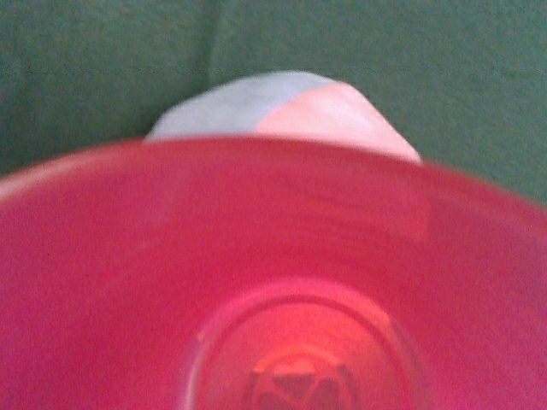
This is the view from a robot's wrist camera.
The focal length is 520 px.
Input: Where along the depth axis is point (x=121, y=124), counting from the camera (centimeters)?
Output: Roughly 25.1 centimeters from the viewpoint.
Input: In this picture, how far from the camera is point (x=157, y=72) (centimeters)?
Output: Around 25.0 centimeters.
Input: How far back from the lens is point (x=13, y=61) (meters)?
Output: Looks like 0.252 meters.
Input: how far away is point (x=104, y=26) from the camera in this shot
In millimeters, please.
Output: 250 millimeters from the camera.
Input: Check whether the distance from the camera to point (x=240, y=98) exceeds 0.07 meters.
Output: yes
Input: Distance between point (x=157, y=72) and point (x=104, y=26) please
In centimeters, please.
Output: roughly 3.3 centimeters
